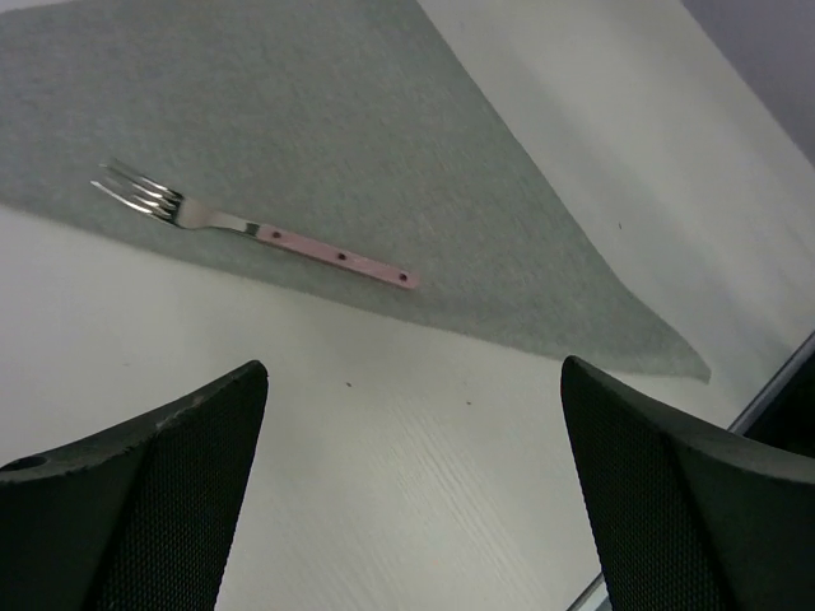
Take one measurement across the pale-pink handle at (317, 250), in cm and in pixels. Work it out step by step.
True span ≈ 12.0 cm
Opposite edges: (257, 231), (418, 283)
Span in the image = sqrt((418 - 257)^2 + (283 - 231)^2) = 169 px
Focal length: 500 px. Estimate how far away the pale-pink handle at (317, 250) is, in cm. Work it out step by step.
Depth = focal length * true span / span in the image = 500 * 12.0 / 169 = 35.5 cm
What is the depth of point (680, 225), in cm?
47.5
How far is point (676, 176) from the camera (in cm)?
49.5
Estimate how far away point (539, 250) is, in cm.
41.7
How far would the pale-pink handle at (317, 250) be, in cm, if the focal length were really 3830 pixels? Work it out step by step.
Depth = focal length * true span / span in the image = 3830 * 12.0 / 169 = 272.0 cm
